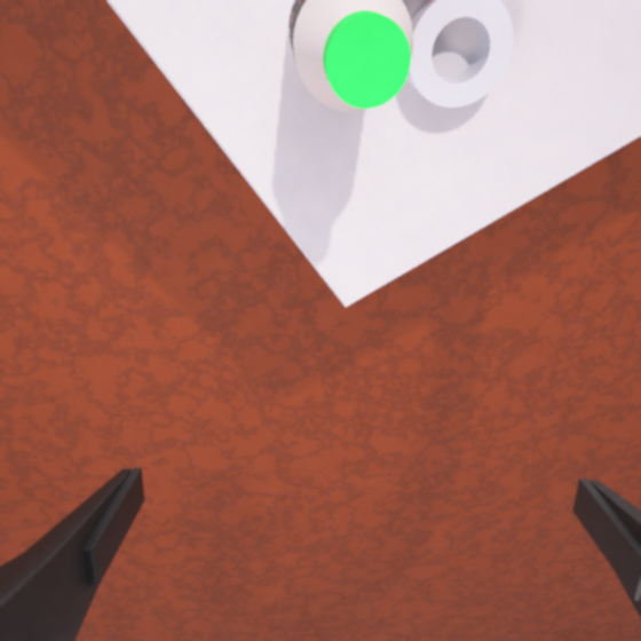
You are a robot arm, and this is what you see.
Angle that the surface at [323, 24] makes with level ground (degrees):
64
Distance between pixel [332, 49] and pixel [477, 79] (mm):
140
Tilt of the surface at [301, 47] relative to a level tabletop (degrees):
64
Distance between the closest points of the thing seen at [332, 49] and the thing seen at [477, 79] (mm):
15
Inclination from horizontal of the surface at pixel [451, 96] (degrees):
0
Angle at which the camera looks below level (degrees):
54
